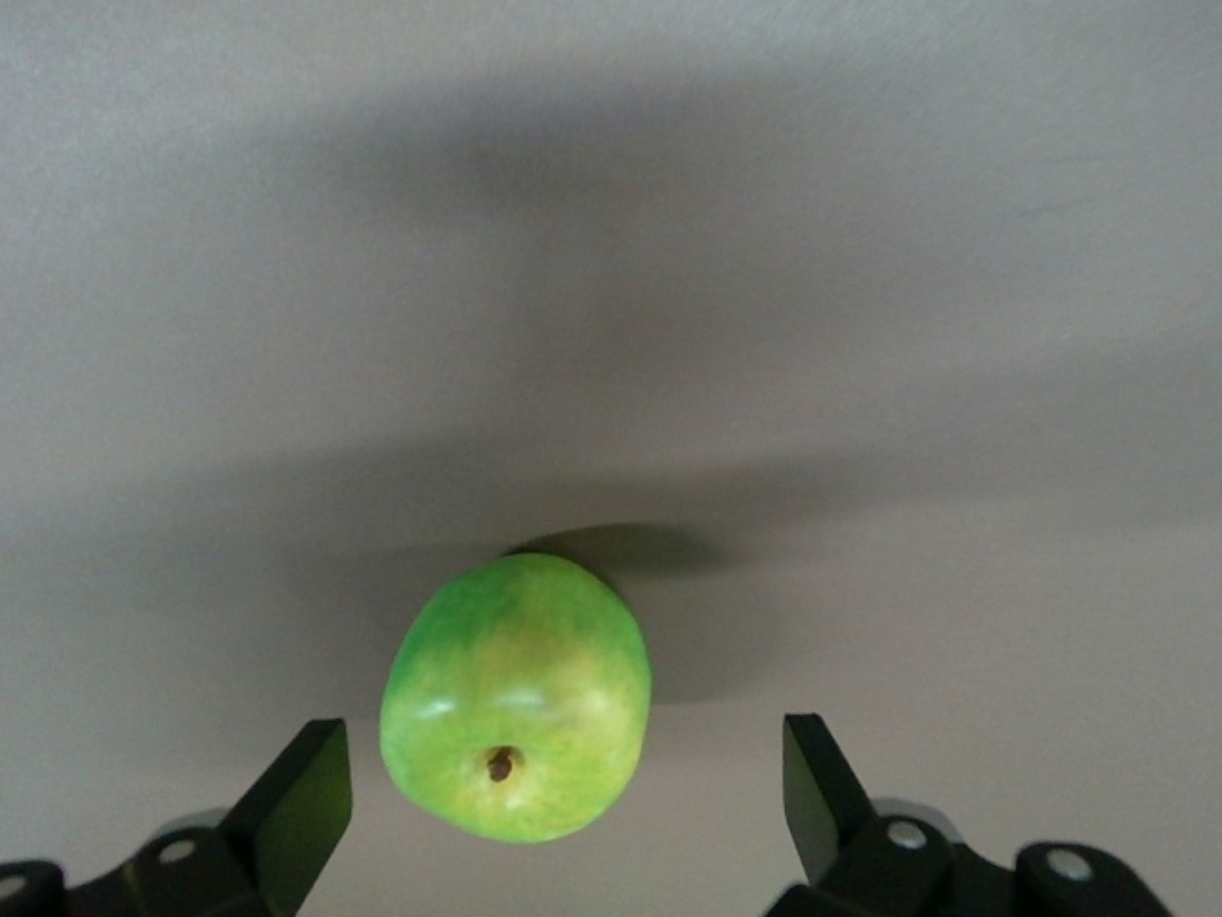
The apple is approximately seventy-six millimetres in width.
In camera coordinates, the apple has a depth of one hundred ninety-eight millimetres.
